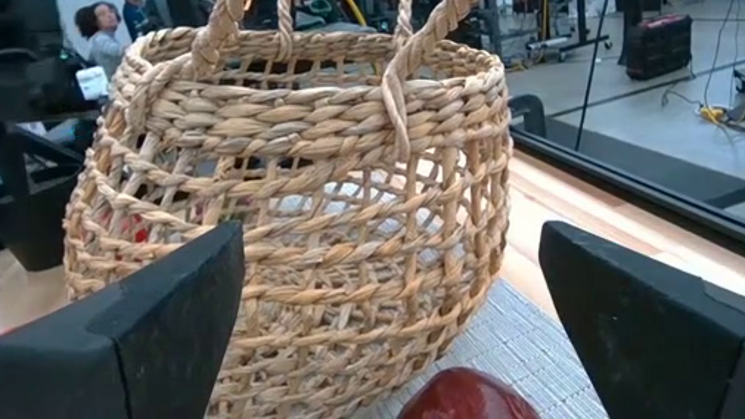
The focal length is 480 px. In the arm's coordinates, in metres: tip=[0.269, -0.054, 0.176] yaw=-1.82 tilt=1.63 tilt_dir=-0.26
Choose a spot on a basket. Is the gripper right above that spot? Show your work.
Basket: at (307, 183)
Spot straight below the gripper: below the picture
Error right in the picture ≈ -0.030 m
Error up in the picture ≈ 0.065 m
Picture right, in the arm's axes = (cos(yaw), sin(yaw)) = (cos(-1.82), sin(-1.82)) = (-0.247, -0.969)
Picture up, in the arm's axes = (-sin(yaw), cos(yaw)) = (0.969, -0.247)
Move = error right × picture right + error up × picture up = -0.030 × (-0.247, -0.969) + 0.065 × (0.969, -0.247) = (0.070, 0.013) m
Target = tip + move = (0.269, -0.054) + (0.070, 0.013) = (0.339, -0.041) m
Distance to move = √(0.070² + 0.013²) = 0.071 m
Lined up (within 0.02 m)? 0.071 ≥ 0.02, so no
